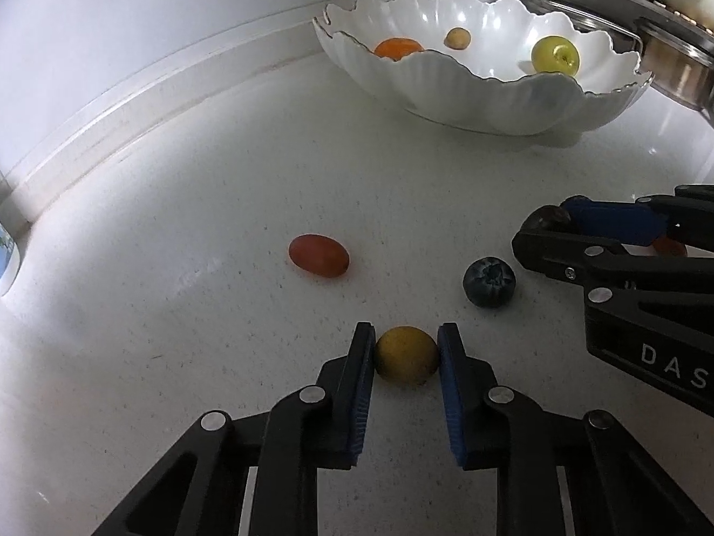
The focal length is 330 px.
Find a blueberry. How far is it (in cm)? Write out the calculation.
Position in the image: (489, 280)
Opposite edges: (463, 282), (515, 282)
Size in pixels = 515 - 463 = 52 px
Real size ~ 2.2 cm
Depth = focal length * real size / size in pixels = 330 * 2.2 / 52 = 14.0 cm
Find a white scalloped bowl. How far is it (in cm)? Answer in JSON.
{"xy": [485, 87], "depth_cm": 15.1}
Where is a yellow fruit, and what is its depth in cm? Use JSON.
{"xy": [405, 353], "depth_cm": 10.4}
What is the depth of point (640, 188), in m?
0.193
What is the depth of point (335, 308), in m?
0.137
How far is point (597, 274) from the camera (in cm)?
9.1
